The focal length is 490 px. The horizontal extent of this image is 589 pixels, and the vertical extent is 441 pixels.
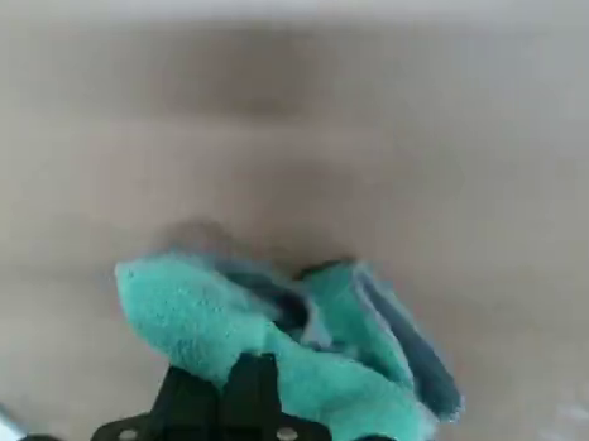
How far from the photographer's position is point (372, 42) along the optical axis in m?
0.17

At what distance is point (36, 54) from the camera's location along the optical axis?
171 millimetres

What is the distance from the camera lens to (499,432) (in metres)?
0.26

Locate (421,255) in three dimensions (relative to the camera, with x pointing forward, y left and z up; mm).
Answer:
(211, -53, -15)

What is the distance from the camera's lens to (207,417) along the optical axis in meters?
0.11

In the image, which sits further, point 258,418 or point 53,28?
point 53,28

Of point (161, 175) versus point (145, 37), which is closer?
point (145, 37)

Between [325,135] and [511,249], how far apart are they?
93mm

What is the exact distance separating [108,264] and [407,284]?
132 millimetres

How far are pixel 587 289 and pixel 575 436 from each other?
0.304 ft

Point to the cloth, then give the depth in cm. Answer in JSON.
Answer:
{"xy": [225, 314], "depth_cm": 13.3}

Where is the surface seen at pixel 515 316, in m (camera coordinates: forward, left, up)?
(0.226, -0.098, -0.043)

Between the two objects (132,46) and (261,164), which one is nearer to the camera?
(132,46)

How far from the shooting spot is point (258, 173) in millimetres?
194

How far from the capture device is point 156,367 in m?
0.24

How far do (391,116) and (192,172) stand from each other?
0.259ft

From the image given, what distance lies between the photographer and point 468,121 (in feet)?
0.61

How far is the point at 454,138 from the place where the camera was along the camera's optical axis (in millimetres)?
189
